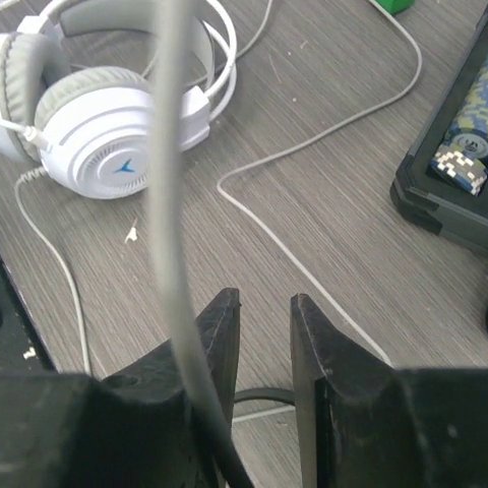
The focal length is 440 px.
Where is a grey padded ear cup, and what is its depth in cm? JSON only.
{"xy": [88, 80], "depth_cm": 29.3}
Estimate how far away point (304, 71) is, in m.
0.414
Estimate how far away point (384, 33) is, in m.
0.425
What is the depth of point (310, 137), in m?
0.387
